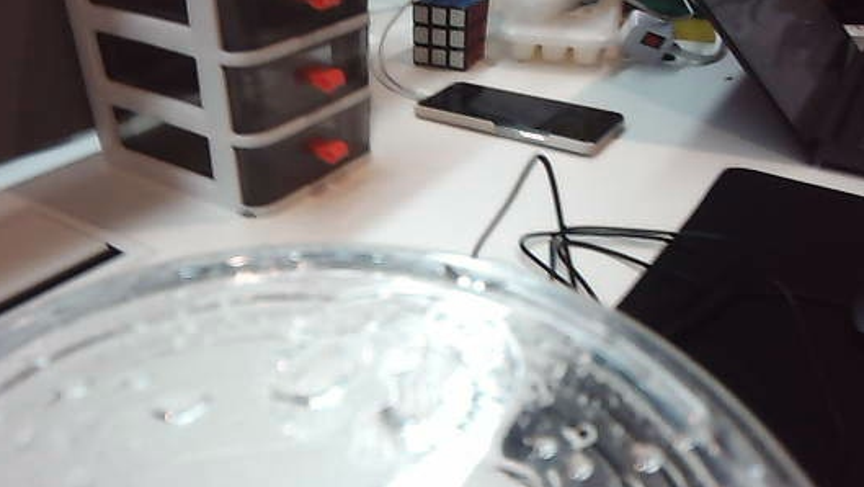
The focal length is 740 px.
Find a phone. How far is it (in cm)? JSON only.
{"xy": [507, 113], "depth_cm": 61.4}
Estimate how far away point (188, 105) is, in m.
0.47
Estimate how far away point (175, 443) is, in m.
0.33
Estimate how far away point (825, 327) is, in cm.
38.7
